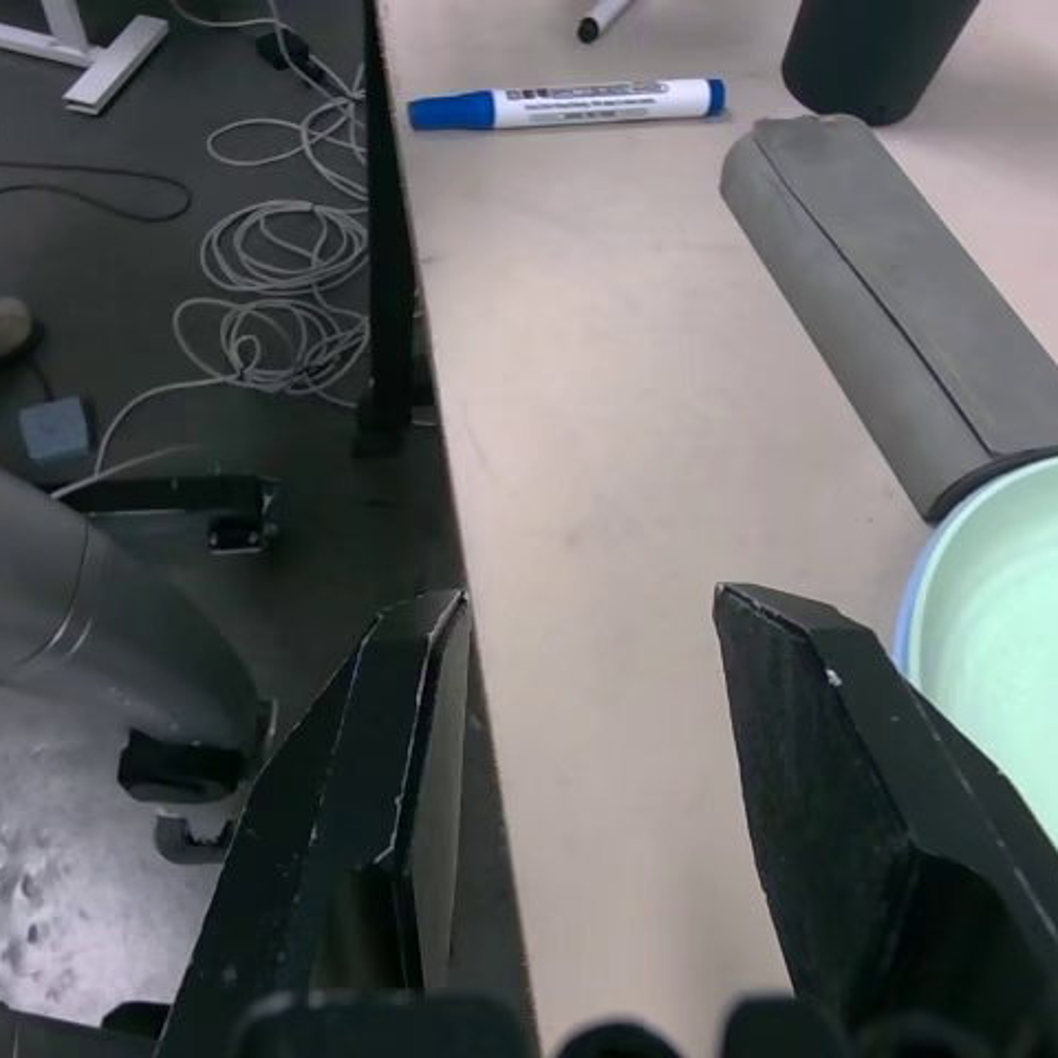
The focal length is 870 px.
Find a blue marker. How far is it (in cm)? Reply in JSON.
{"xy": [627, 100], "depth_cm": 29.5}
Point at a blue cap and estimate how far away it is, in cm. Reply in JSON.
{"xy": [437, 111], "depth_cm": 28.3}
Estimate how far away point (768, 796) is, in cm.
8.5
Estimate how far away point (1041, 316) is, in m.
0.275
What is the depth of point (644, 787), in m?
0.183
